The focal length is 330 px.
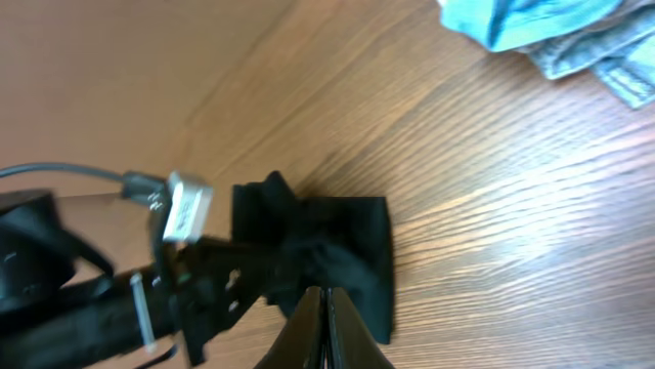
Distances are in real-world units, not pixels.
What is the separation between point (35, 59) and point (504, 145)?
23.42 inches

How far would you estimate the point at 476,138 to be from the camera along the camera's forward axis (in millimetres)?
330

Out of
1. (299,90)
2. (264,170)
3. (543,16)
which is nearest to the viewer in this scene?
(543,16)

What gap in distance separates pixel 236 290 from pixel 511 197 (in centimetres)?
26.0

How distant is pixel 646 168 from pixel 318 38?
39.1 cm

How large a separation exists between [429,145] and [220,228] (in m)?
0.41

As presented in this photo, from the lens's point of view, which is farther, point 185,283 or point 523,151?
point 523,151

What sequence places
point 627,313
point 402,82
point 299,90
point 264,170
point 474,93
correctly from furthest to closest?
point 264,170, point 299,90, point 402,82, point 474,93, point 627,313

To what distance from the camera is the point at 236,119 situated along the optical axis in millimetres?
594

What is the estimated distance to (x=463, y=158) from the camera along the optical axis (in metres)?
0.34

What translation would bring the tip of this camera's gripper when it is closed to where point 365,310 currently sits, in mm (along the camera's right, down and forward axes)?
(47, 109, 281)

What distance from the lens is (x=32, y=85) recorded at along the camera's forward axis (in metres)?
0.48

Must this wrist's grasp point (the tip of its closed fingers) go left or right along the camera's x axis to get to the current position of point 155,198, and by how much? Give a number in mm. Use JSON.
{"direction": "left", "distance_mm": 120}

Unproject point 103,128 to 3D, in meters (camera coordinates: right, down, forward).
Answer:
(-0.426, -0.105, 0.636)

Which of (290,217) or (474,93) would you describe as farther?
(290,217)

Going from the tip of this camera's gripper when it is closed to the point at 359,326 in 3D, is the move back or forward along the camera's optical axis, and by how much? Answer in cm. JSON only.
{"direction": "back", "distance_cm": 2.7}

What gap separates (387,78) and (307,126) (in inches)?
5.39

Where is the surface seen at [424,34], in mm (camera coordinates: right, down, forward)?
(112, -167, 371)

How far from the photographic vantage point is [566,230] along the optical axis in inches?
11.02

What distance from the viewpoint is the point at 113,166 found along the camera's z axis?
786 millimetres

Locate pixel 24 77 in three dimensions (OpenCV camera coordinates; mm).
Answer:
(-426, -150, 467)

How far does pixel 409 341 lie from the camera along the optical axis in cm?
36.6

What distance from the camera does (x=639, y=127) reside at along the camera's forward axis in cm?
25.3

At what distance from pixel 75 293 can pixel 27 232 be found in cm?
5.7

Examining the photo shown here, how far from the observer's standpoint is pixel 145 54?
508 mm

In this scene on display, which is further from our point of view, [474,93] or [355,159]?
[355,159]

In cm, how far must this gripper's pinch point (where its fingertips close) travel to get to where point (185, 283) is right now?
17.0
